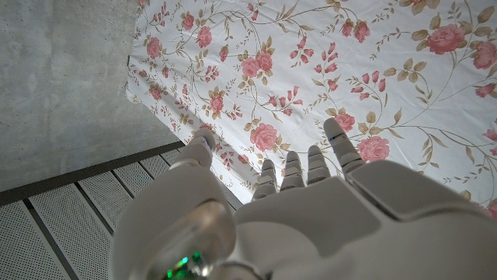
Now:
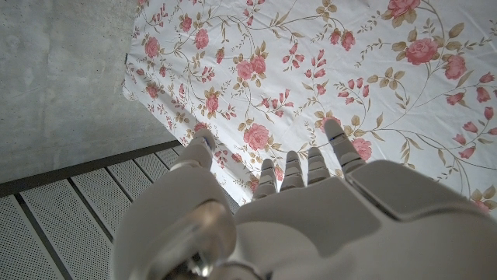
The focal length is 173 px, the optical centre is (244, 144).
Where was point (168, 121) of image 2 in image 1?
[172, 123]
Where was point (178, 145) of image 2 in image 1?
[183, 146]
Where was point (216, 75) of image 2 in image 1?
[220, 74]
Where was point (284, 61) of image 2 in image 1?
[292, 56]
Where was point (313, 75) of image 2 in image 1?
[323, 70]
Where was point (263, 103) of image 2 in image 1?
[270, 102]
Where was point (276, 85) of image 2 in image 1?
[283, 83]
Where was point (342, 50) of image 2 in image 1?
[356, 42]
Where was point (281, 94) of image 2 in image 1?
[289, 91]
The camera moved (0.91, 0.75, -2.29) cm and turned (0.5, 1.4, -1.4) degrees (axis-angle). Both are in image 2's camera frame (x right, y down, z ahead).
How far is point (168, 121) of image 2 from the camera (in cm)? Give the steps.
Match in image 1: (172, 123)
Lens distortion: small
Corrected for the turn = (172, 123) rotated by (-0.5, -1.4, 1.4) degrees = (168, 122)
Shift in y = 122 - 121 = 1 px, too small to triangulate
Depth by eye ≈ 75.7 cm
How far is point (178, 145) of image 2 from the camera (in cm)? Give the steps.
Match in image 1: (183, 146)
Lens distortion: small
Corrected for the turn = (183, 146) rotated by (-0.5, -1.4, 1.4) degrees = (178, 146)
Shift in y = 146 - 145 = 1 px, too small to triangulate
Depth by eye ≈ 185.9 cm
